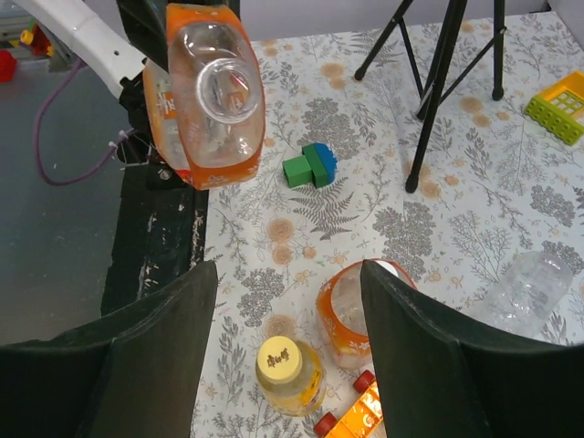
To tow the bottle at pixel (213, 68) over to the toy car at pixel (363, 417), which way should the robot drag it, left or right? Right.
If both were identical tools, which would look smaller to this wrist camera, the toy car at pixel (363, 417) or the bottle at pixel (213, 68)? The toy car.
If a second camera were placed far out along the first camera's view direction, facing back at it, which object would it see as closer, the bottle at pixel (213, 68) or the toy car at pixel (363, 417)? The toy car.
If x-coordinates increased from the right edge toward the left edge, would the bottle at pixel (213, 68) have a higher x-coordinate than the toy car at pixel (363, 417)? Yes.
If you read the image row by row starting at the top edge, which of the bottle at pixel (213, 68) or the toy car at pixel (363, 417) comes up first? The bottle.
